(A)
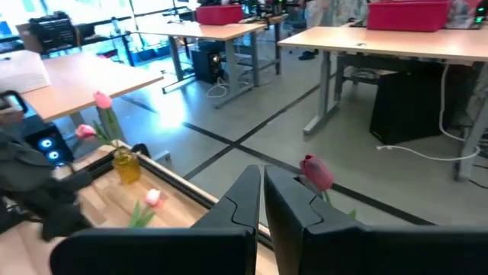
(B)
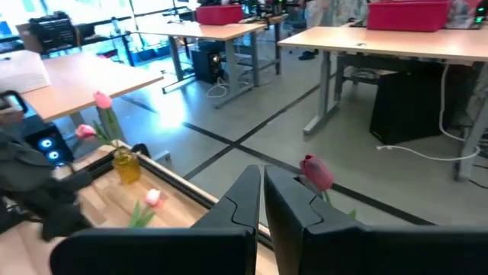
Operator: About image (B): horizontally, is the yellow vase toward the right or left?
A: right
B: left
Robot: B
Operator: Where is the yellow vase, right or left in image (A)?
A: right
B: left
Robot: B
